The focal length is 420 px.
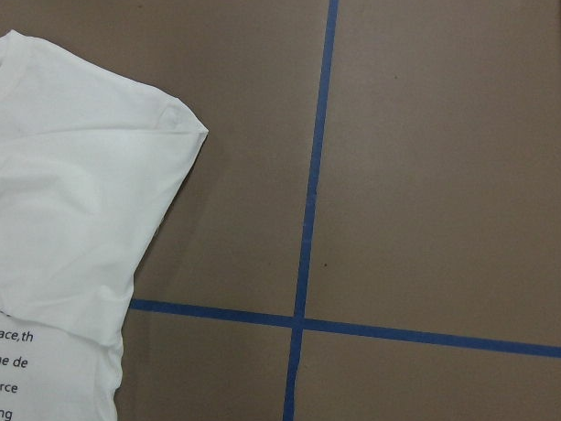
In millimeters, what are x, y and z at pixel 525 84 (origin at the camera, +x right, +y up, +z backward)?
(262, 134, -452)

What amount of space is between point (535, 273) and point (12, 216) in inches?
20.19

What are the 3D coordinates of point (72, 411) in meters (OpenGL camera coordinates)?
(-0.184, -0.179, -0.374)

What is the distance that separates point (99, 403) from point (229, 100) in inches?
12.38

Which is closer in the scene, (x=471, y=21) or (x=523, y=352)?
(x=523, y=352)

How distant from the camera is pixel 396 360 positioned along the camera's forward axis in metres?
0.390

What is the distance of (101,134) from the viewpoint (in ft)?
1.432

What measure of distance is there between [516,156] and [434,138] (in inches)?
3.35

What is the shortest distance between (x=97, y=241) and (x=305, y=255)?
0.668 ft

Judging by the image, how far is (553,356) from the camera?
391 mm

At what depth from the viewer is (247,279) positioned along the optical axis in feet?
1.330

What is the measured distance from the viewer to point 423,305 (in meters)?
0.401

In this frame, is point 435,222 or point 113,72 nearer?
point 435,222

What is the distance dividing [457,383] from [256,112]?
0.326 metres

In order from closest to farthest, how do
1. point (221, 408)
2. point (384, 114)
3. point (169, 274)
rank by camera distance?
point (221, 408)
point (169, 274)
point (384, 114)

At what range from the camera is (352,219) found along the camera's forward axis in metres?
0.419

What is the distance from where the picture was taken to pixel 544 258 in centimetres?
41.1

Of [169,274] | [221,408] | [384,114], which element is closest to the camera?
[221,408]

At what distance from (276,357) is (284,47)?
12.67 inches

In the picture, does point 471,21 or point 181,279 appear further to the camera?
point 471,21

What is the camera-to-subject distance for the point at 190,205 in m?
0.422

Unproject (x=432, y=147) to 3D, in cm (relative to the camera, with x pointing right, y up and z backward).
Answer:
(15.6, 6.4, -43.6)

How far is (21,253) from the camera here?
0.406 m
